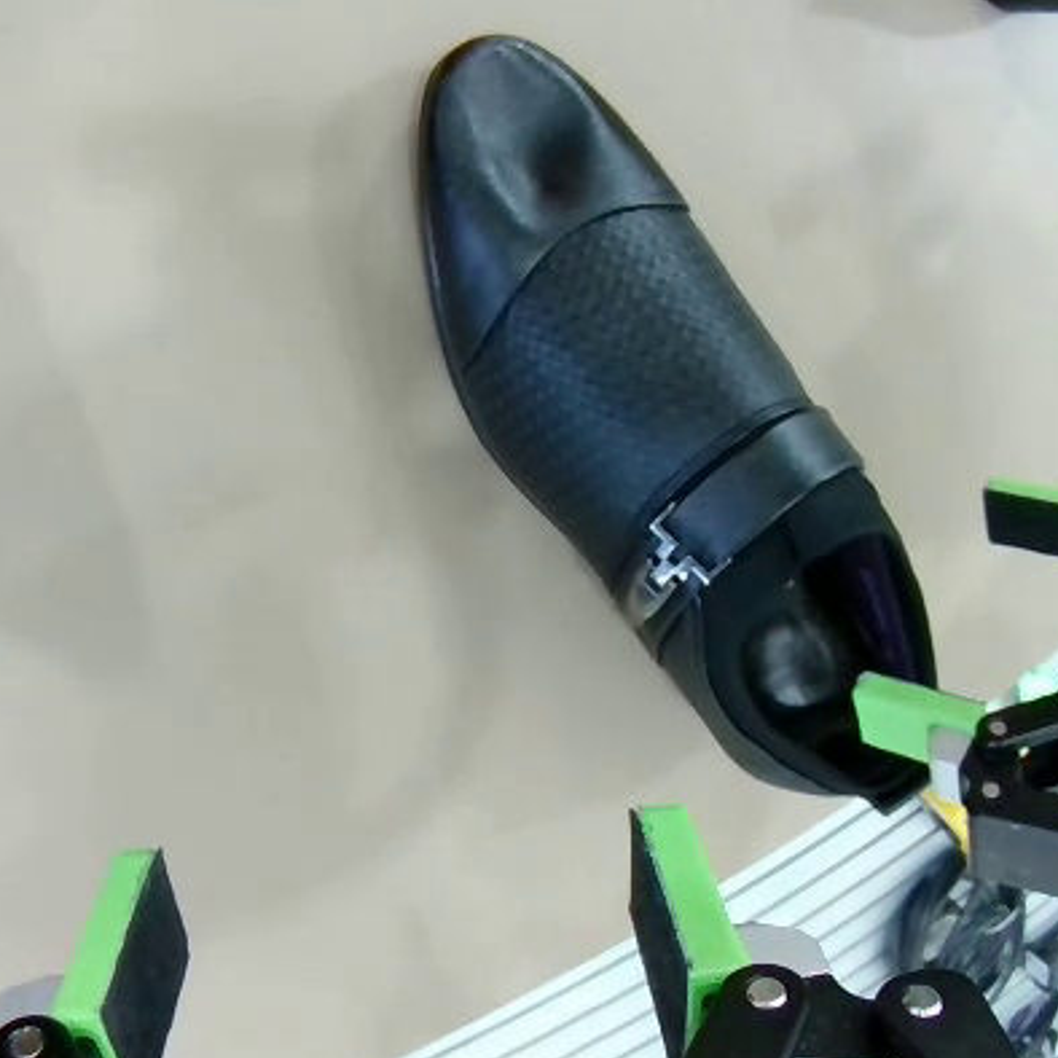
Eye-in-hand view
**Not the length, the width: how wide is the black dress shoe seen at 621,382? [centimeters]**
approx. 8.8 cm

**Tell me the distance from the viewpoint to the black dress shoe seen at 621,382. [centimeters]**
approx. 26.8 cm

